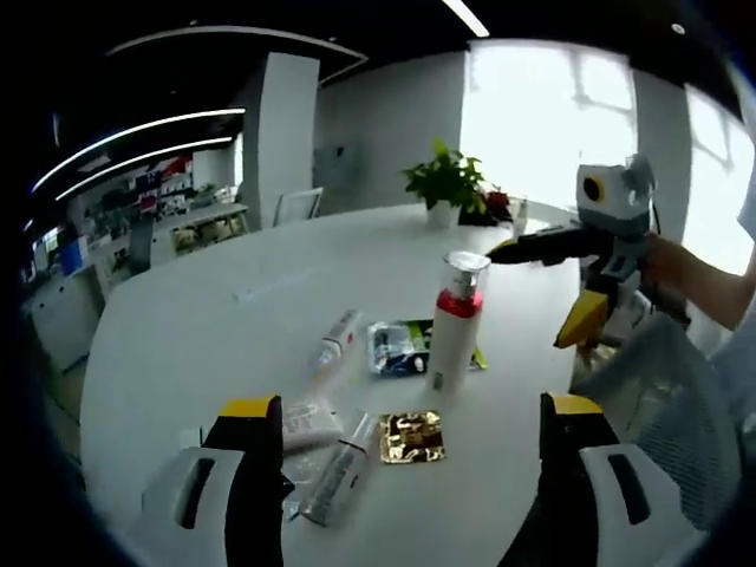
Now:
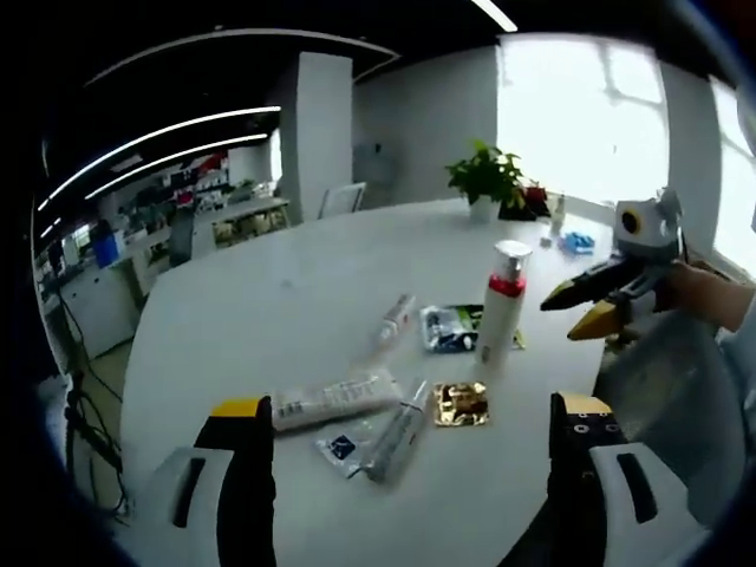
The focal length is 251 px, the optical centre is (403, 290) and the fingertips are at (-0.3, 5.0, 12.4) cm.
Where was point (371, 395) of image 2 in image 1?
[309, 429]
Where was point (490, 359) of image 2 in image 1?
[444, 385]
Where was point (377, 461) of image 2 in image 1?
[315, 506]
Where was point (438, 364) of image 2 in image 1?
[386, 390]
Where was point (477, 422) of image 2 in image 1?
[431, 458]
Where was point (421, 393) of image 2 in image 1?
[362, 430]
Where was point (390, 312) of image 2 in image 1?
[332, 331]
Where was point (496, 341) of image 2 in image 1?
[450, 364]
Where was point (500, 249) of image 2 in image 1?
[450, 262]
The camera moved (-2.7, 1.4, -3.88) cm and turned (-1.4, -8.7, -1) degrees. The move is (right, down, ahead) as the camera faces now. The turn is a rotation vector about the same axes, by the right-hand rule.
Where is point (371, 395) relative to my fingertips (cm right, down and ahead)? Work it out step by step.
Match in image 1: (309, 429)
Lens distortion: too large to triangulate
Depth by eye ≈ 26.1 cm
Right of the camera ≈ -3.5 cm
Down from the camera ≈ 11.7 cm
Offset = (right, down, depth) − fingertips = (-3.5, 11.7, 26.1) − (-0.3, 5.0, 12.4) = (-3.2, 6.7, 13.7) cm
Between the fingers? no
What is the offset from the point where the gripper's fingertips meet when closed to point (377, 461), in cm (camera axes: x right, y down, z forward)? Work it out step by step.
Match in image 1: (315, 506)
Lens distortion: too large to triangulate
Depth by eye ≈ 18.0 cm
Right of the camera ≈ -2.2 cm
Down from the camera ≈ 14.7 cm
Offset = (right, down, depth) − fingertips = (-2.2, 14.7, 18.0) − (-0.3, 5.0, 12.4) = (-1.9, 9.7, 5.6) cm
Between the fingers? no
